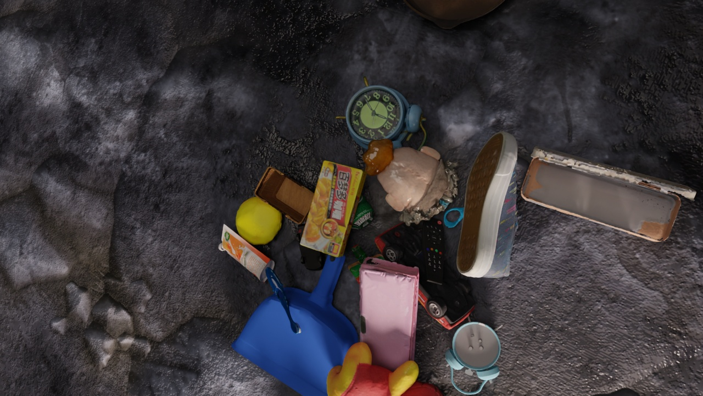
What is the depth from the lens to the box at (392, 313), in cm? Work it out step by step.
Opposite edges: (390, 261), (390, 370)
Actual size across the line of sight ≈ 17.2 cm
Apparent size = 370 - 261 = 109 px
Focal length ≈ 500 px
Depth = focal length * actual size / apparent size = 500 * 17.2 / 109 = 78.9 cm
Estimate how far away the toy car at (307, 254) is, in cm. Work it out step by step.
Opposite edges: (297, 230), (323, 267)
Actual size across the line of sight ≈ 8.2 cm
Apparent size = sqrt((323 - 297)^2 + (267 - 230)^2) = 45 px
Depth = focal length * actual size / apparent size = 500 * 8.2 / 45 = 91.1 cm
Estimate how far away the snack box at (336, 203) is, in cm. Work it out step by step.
Opposite edges: (345, 165), (320, 252)
Actual size across the line of sight ≈ 15.4 cm
Apparent size = sqrt((345 - 320)^2 + (252 - 165)^2) = 91 px
Depth = focal length * actual size / apparent size = 500 * 15.4 / 91 = 84.6 cm
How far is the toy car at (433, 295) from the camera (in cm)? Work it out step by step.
Opposite edges: (397, 224), (467, 318)
Actual size across the line of sight ≈ 19.2 cm
Apparent size = sqrt((467 - 397)^2 + (318 - 224)^2) = 117 px
Depth = focal length * actual size / apparent size = 500 * 19.2 / 117 = 82.1 cm
